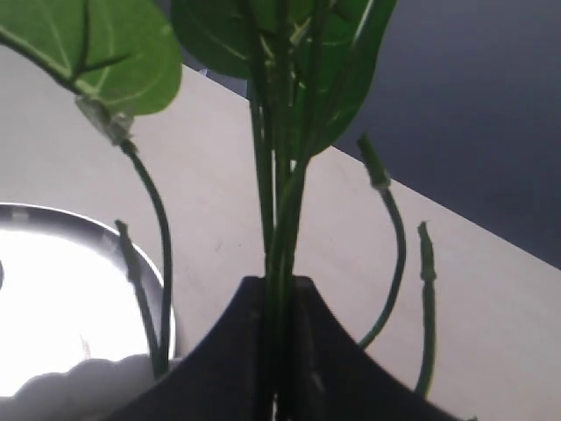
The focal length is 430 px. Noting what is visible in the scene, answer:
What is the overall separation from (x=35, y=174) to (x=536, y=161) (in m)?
0.666

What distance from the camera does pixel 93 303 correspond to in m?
0.291

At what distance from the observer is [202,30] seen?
0.122 meters

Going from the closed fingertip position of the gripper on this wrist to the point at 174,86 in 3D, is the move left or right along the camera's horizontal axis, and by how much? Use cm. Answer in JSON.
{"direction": "left", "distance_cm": 3.0}

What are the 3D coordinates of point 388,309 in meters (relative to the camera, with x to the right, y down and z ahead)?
(0.084, 0.088, 0.332)

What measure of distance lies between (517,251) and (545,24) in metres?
0.355

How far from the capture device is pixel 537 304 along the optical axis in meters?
0.365

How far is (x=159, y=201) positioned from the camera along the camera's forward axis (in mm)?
404

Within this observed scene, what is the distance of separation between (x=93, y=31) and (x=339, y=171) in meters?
0.403

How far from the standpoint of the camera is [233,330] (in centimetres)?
8.7

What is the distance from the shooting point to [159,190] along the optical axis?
0.420m

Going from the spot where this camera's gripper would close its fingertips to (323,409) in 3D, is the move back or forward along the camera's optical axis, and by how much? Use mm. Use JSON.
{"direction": "back", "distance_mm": 58}

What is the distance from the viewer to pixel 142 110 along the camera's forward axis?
4.96 inches

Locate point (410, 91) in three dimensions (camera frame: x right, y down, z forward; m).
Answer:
(0.231, -0.179, 0.763)

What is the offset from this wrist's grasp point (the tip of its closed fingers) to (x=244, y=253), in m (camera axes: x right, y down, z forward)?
(-0.028, 0.018, 0.243)

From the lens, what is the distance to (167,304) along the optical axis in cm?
30.3

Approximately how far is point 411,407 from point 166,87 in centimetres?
10.3

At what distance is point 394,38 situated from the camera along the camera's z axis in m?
0.752

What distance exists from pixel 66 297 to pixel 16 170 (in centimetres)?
18.3

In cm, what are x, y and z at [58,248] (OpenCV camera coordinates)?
(-16.2, 4.0, 31.9)

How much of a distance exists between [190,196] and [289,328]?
0.333 meters

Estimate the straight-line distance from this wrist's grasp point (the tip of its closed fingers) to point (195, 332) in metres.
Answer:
0.188

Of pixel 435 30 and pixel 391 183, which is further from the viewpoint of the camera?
pixel 435 30

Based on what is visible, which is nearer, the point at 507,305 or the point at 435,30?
the point at 507,305

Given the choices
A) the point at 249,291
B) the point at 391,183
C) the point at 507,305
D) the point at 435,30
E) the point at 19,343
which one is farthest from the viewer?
the point at 435,30

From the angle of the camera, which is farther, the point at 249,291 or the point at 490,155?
the point at 490,155

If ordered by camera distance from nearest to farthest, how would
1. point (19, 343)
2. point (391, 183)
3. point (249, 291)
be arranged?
point (249, 291), point (19, 343), point (391, 183)
